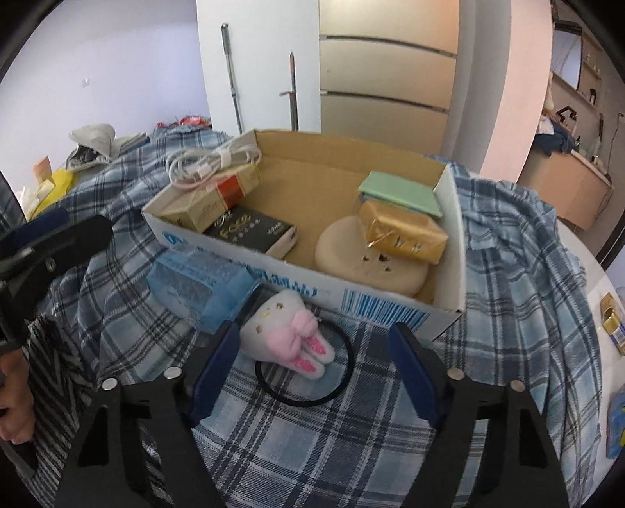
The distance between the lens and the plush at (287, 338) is 11.2 centimetres.
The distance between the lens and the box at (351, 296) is 12.5 centimetres.
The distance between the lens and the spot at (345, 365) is 12.7 centimetres.
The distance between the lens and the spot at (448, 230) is 16.6 centimetres.
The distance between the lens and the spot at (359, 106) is 78.2 centimetres.
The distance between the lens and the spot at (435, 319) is 11.4 centimetres.
